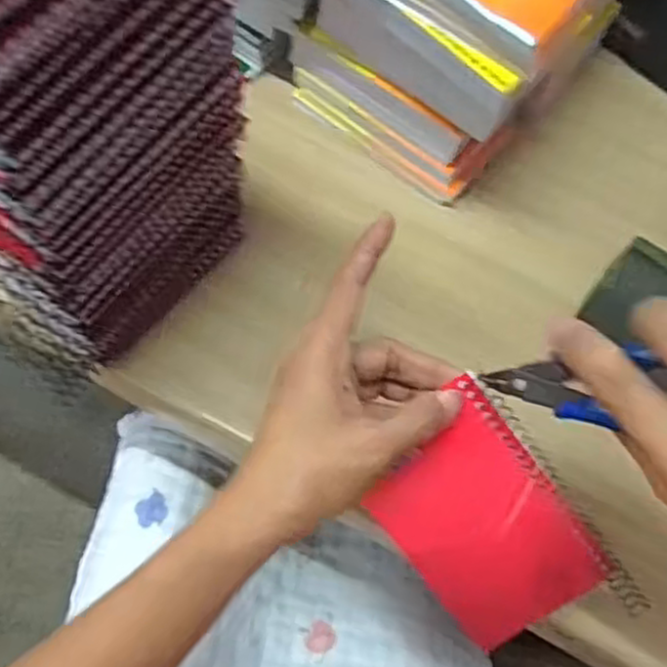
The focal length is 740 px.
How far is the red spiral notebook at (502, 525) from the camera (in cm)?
36.8
